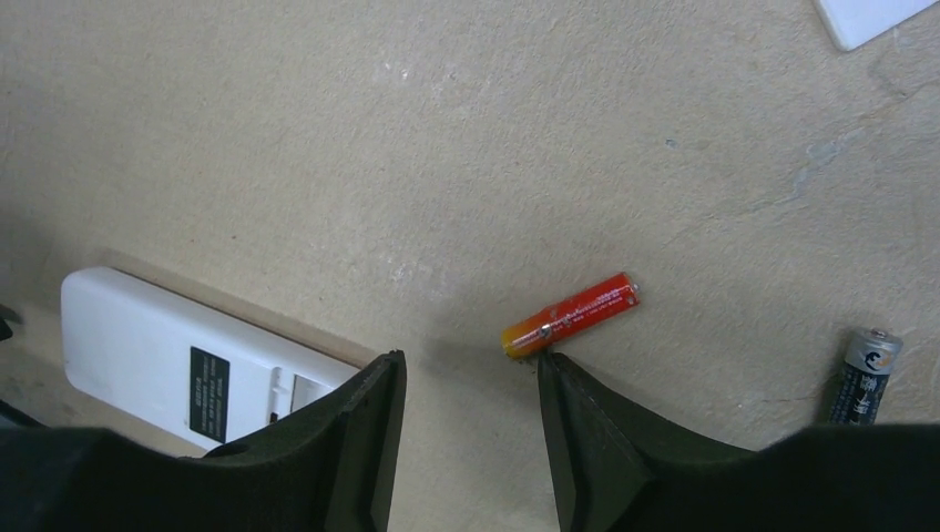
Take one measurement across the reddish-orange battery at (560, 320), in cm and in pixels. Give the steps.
Real size: about 4.4 cm
Edge pixels: (503, 347), (634, 286)
Size in the image = sqrt((634 - 503)^2 + (347 - 286)^2) = 145 px
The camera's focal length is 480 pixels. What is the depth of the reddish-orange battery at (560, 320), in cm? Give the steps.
Depth = focal length * real size / size in the image = 480 * 4.4 / 145 = 14.6 cm
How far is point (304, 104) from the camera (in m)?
0.15
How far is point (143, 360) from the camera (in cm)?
17.9
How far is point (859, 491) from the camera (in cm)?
3.1
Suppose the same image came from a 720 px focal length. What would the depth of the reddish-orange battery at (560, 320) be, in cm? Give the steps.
Depth = focal length * real size / size in the image = 720 * 4.4 / 145 = 21.8 cm
